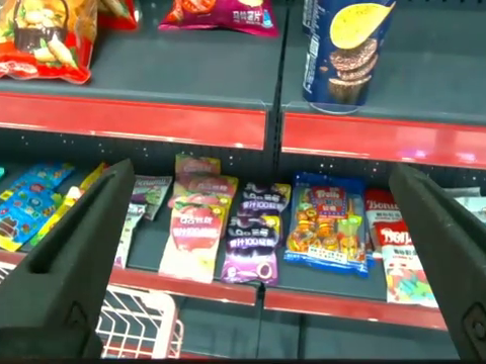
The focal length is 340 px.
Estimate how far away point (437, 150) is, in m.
0.328
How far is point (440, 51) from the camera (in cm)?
42.1
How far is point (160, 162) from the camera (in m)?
0.858
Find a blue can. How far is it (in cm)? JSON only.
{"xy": [351, 21], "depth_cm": 26.9}
